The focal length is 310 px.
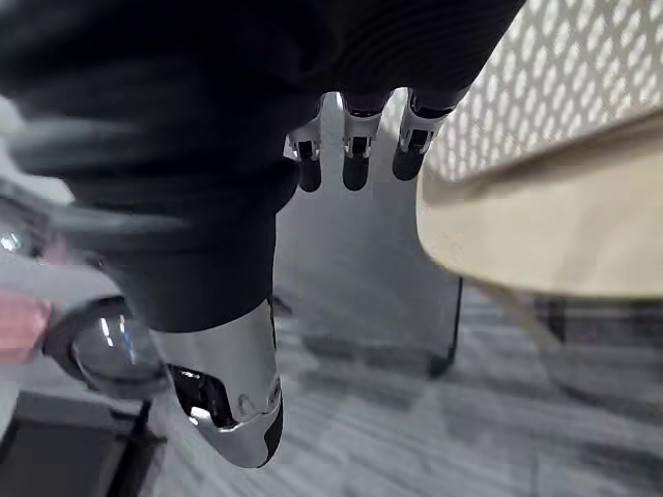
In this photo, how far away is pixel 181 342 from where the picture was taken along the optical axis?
0.070m

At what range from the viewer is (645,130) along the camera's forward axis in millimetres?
208

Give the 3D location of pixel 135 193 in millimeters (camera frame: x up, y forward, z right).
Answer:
(11, 52, -31)

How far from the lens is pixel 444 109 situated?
0.106m

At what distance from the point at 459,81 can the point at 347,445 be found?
932 mm

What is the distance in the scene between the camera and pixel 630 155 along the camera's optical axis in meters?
0.224

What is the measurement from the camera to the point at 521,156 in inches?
9.51

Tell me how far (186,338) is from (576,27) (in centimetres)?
23.9

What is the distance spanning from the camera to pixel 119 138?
0.148 ft

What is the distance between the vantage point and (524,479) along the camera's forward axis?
0.534 meters

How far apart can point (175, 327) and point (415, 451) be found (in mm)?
789

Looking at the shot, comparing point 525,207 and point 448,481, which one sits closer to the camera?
point 525,207

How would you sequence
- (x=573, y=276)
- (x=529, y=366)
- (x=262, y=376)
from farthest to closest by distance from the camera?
1. (x=529, y=366)
2. (x=573, y=276)
3. (x=262, y=376)

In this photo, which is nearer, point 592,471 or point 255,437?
point 255,437

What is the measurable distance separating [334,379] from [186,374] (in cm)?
96.6

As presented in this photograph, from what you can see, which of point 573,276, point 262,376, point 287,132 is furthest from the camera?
point 573,276

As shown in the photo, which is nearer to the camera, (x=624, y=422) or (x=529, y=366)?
(x=624, y=422)

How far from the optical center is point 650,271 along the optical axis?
19.5 centimetres

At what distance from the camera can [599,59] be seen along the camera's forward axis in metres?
0.175

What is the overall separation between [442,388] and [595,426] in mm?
271

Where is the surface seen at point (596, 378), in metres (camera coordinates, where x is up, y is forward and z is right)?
(-0.198, 0.517, 0.457)

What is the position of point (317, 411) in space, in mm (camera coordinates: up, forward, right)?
(-469, 969, -14)

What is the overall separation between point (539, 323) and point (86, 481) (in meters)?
1.748
